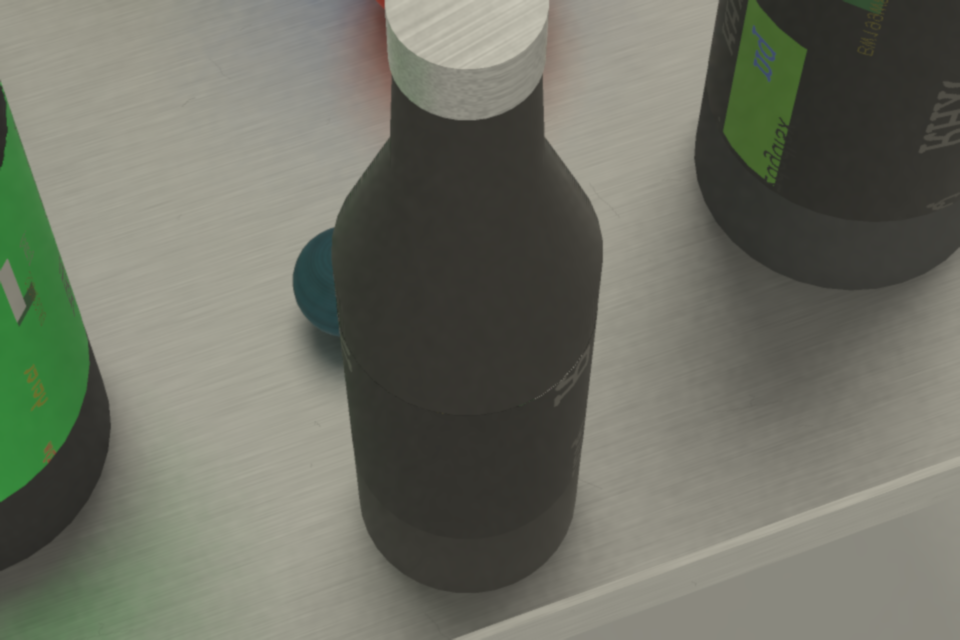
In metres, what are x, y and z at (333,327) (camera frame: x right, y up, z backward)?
(-0.041, -0.002, -0.610)

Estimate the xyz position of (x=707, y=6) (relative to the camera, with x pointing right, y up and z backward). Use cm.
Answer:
(7.1, 9.7, -68.1)

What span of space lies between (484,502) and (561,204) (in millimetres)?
106

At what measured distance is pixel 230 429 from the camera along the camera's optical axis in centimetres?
61.4

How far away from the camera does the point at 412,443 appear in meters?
0.51

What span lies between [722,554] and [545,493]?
0.251 feet

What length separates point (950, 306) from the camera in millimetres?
633

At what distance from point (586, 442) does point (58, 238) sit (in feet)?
0.55

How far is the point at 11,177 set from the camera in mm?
481

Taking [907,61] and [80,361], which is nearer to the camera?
[907,61]

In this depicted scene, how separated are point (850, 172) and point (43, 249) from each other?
0.693 ft

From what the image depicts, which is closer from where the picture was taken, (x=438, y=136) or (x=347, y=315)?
(x=438, y=136)

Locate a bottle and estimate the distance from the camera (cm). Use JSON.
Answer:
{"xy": [467, 303], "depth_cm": 45.6}

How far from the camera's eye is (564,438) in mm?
529

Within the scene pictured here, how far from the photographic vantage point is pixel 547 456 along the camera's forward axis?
528mm

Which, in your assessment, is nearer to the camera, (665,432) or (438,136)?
(438,136)

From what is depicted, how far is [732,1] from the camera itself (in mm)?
568

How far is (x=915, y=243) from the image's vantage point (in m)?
0.61
